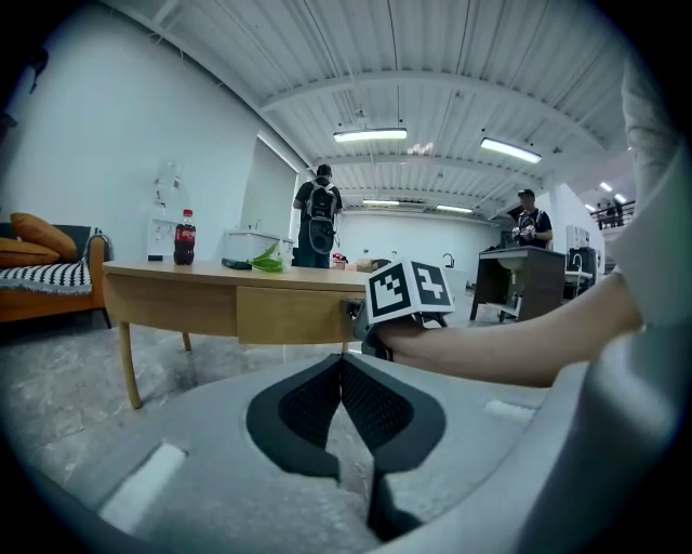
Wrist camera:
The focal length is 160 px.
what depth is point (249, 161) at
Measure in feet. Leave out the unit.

6.5

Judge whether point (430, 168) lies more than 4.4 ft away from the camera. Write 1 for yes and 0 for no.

1

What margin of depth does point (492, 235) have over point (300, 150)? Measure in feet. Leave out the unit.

4.6

